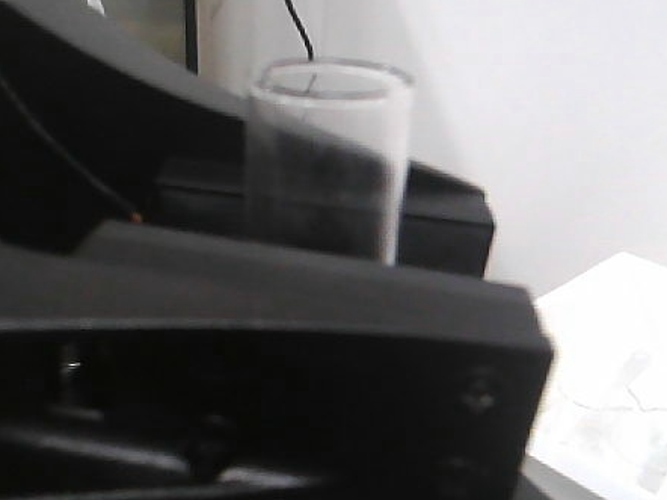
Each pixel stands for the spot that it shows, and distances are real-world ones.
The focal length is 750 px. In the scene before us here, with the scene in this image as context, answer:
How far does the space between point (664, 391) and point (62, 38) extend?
640 millimetres

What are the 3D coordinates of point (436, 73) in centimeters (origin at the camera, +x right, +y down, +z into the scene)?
(11.5, -19.7, 84.0)

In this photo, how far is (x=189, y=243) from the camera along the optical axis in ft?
0.25

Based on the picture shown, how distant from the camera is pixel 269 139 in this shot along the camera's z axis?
3.62 inches

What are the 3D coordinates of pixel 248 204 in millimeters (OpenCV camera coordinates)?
(-11, -6, 97)

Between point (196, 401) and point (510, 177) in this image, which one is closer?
point (196, 401)

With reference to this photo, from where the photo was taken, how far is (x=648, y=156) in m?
0.70

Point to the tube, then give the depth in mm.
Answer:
(329, 162), 91 mm

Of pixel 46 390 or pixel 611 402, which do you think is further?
pixel 611 402

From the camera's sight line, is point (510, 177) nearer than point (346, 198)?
No

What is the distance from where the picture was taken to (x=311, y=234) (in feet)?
0.30

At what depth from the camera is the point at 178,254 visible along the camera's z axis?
2.89 inches

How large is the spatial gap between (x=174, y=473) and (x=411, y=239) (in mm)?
74

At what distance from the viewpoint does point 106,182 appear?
0.15 metres

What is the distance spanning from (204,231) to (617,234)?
0.67 meters

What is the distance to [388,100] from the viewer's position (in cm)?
9.1

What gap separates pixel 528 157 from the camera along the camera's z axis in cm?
78.2

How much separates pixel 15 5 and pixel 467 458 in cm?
11.9
